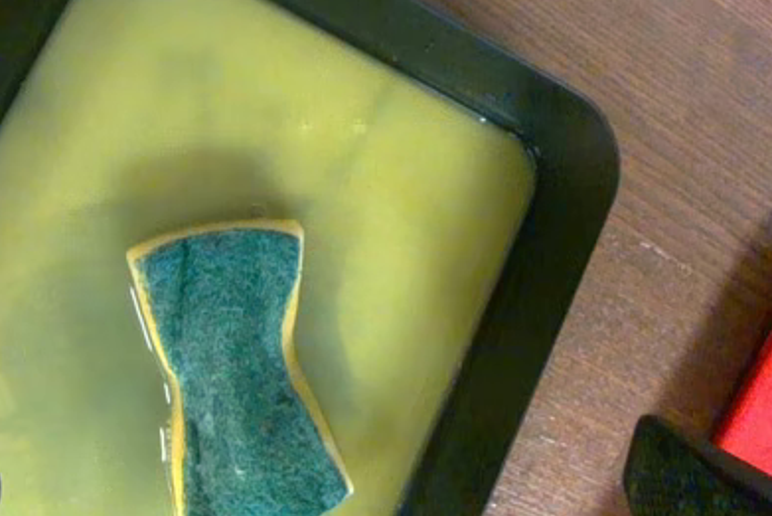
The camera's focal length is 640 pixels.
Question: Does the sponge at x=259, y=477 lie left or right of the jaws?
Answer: My answer: left.

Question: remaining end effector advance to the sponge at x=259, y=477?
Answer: About 64mm, forward only.

